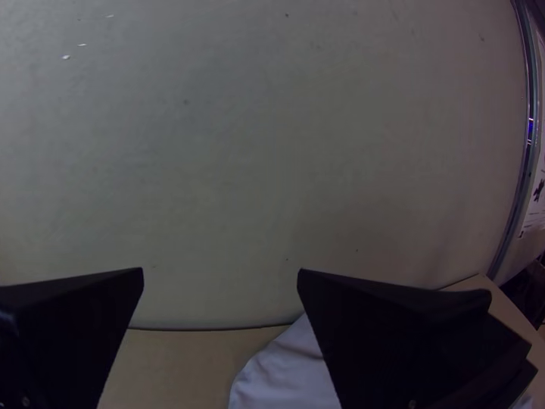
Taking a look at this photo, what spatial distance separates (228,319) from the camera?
0.458 meters

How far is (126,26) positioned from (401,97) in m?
0.440

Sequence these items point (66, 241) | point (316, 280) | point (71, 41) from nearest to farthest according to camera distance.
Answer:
point (316, 280), point (71, 41), point (66, 241)

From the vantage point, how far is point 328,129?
37.4cm

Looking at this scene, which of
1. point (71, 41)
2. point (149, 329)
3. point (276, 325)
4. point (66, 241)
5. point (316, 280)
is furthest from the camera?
point (276, 325)

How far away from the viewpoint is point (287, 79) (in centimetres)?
33.4

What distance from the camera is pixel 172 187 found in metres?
0.351

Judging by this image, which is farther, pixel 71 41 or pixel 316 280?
pixel 71 41

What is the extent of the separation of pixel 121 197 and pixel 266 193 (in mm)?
215

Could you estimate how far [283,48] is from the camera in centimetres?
31.7

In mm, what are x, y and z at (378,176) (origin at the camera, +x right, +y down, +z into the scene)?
(186, -47, 426)

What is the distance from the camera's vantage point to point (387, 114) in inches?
15.37

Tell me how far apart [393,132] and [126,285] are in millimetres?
444

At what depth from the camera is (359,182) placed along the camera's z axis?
421 mm

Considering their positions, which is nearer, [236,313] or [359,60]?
[359,60]

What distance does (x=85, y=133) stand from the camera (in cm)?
29.1

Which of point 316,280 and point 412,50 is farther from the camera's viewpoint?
point 412,50

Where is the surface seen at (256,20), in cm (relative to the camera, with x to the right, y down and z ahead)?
(-0.9, -25.1, 29.4)

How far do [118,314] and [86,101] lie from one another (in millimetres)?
341

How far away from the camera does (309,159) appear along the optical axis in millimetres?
384

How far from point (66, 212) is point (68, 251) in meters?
0.077

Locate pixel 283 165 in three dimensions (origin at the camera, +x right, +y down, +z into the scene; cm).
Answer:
(1.7, -5.6, 37.8)

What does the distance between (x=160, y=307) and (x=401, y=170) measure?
503 mm
